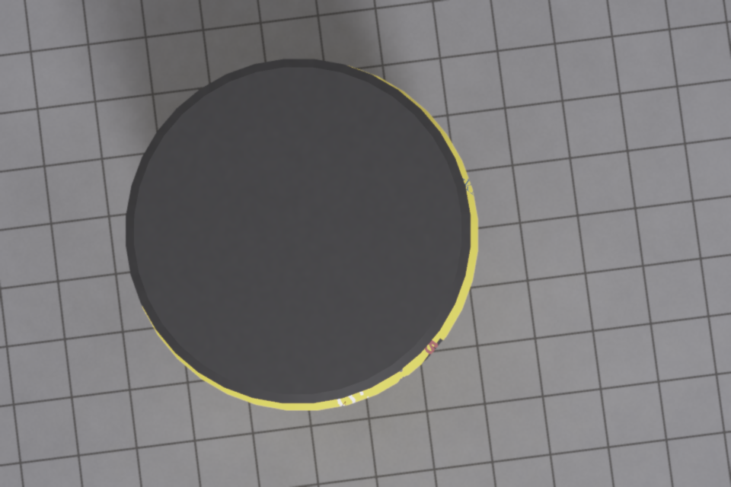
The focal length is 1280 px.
From this vantage point, how far off is the jar at <301, 233>? Give it in inches. A rough figure will do.
10 inches
Work out how far the point at <620, 431> is from the camera's viewpoint. Give it in inches. A rough figure will do.
14 inches
What's the range from the camera to the point at <494, 96>? Give it in inches. A rough figure will do.
15 inches
Depth-wise, which is further back, the point at <170, 437> or the point at <445, 285>?
the point at <170, 437>
Is the camera more than 7 inches away from the point at <263, 354>?
yes
Find the distance between the point at <332, 185> and the camera. Give it in inches. A rough figure will do.
10 inches
